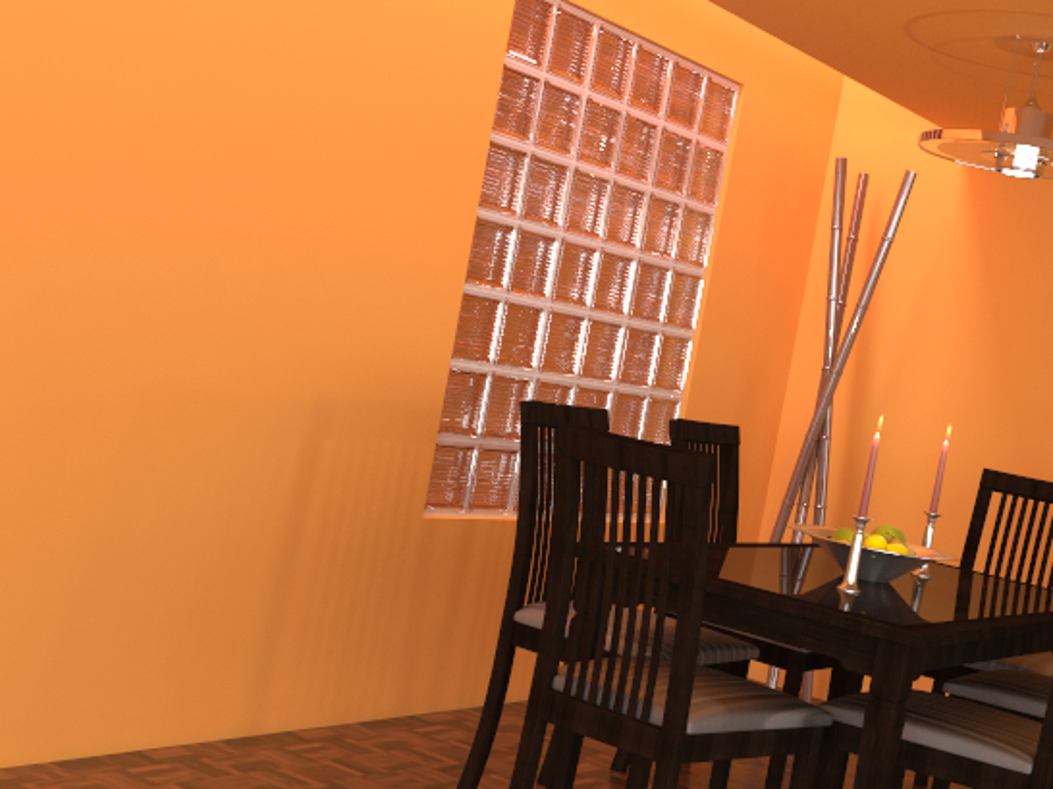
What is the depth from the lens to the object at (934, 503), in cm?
356.3
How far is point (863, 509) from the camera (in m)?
3.04
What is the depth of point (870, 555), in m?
3.30
